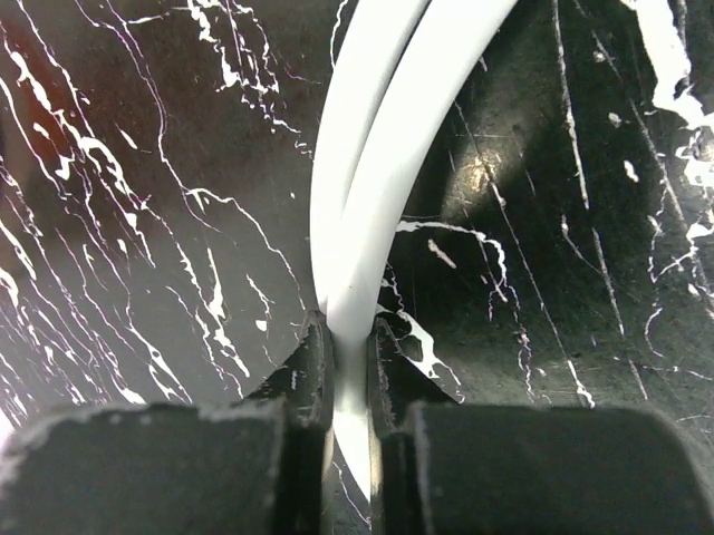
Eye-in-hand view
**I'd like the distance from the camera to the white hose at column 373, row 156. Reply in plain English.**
The white hose at column 373, row 156 has a depth from the camera of 10.4 cm.

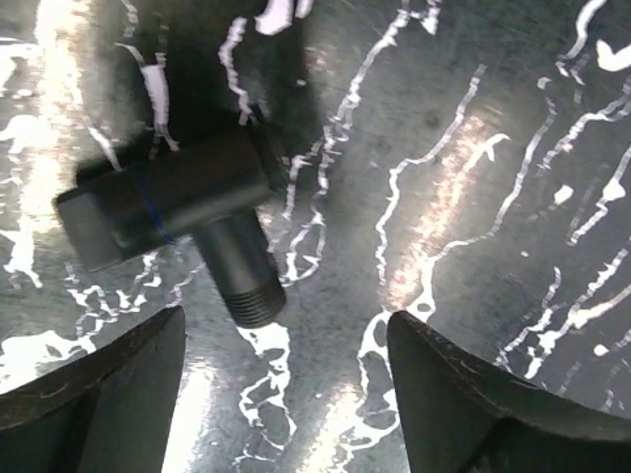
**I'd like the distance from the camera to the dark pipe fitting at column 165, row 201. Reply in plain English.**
The dark pipe fitting at column 165, row 201 has a depth from the camera of 13.6 cm.

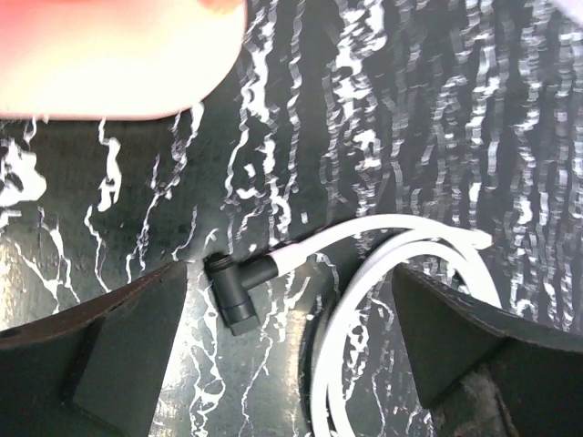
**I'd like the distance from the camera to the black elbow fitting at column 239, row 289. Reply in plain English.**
The black elbow fitting at column 239, row 289 has a depth from the camera of 28.5 cm.

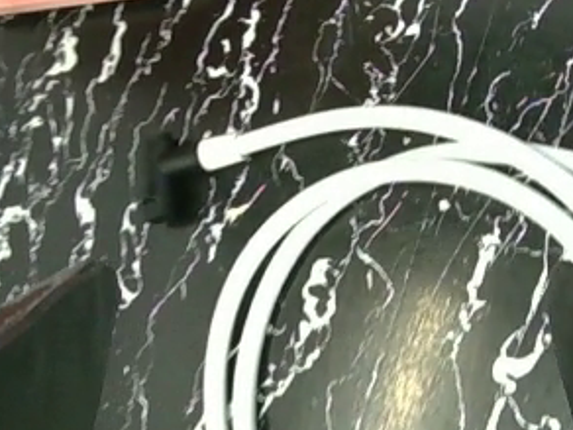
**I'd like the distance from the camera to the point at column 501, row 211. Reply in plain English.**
The point at column 501, row 211 has a depth from the camera of 44.0 cm.

